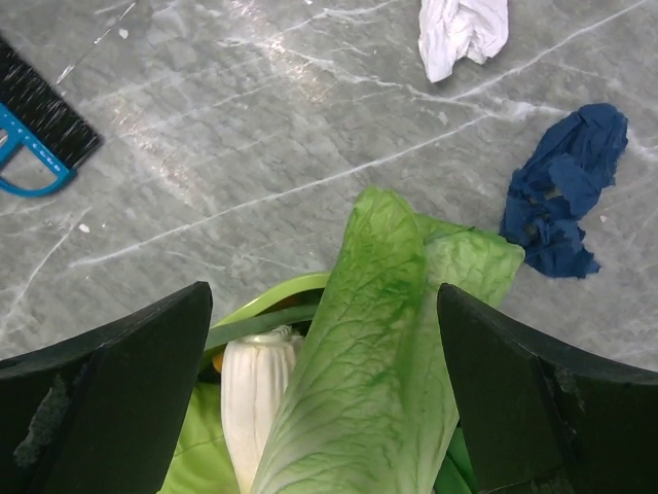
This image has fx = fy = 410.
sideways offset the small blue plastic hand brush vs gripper Left 21.0 cm.
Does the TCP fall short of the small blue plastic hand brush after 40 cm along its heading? Nope.
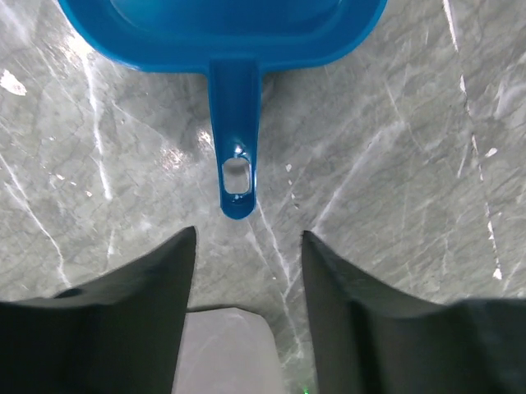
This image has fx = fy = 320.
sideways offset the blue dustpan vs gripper Left 0.7 cm.
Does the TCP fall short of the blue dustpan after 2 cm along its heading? Yep.
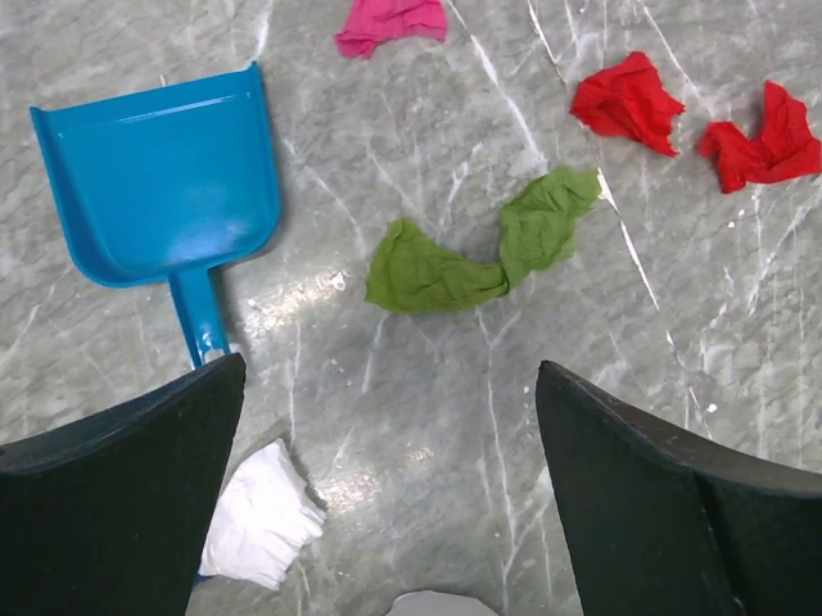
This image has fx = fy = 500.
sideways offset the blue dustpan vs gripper Left 13.9 cm.
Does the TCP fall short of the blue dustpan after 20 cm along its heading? Nope.
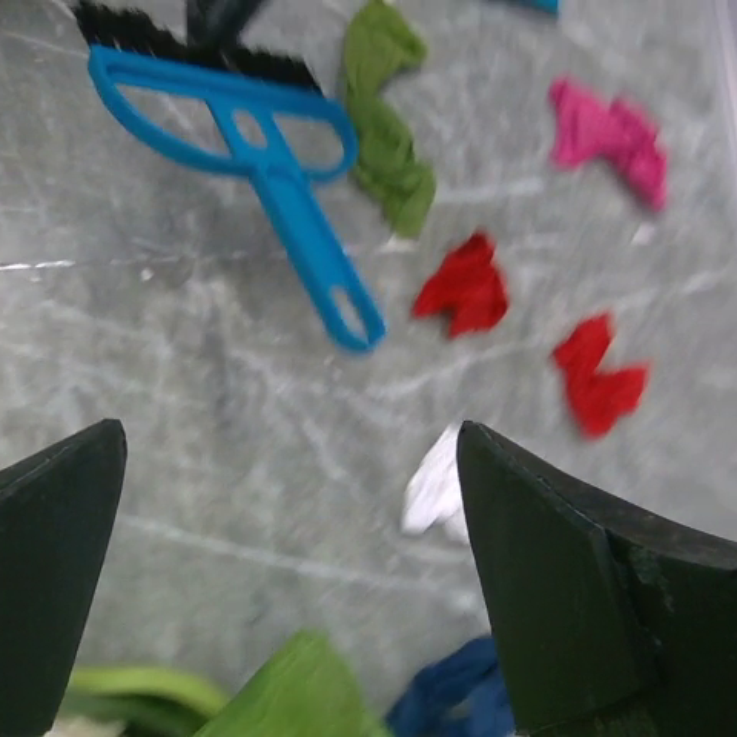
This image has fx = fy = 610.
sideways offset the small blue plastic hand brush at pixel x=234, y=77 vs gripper Left 2.4 cm.
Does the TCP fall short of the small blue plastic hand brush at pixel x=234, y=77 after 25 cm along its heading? Nope.
